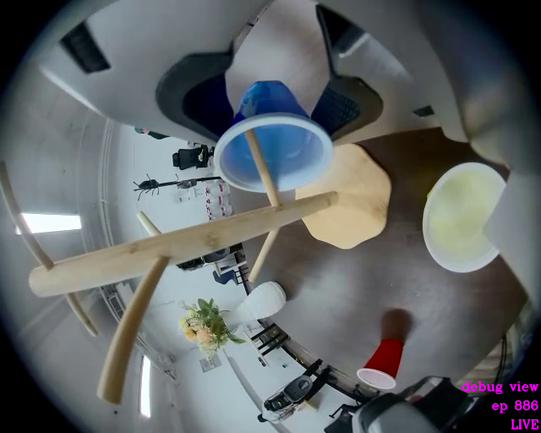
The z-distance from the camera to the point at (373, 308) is 14.6 centimetres.
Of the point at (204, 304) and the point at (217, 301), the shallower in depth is the point at (204, 304).
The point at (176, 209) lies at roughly 242.1 centimetres from the camera.
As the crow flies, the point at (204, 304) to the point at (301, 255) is 29.0 centimetres.
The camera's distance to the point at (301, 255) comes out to 26.7 centimetres.
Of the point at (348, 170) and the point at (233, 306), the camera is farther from the point at (233, 306).
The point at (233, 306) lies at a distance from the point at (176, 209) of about 289.3 centimetres.
